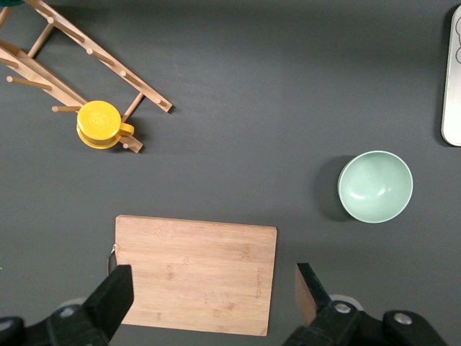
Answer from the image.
Forward gap along the tool axis between gripper tips and the board located at column 196, row 274 (m)? Digits only.
=> 0.405
Is the board located at column 196, row 274 sitting left or right of the fingertips?
=> left
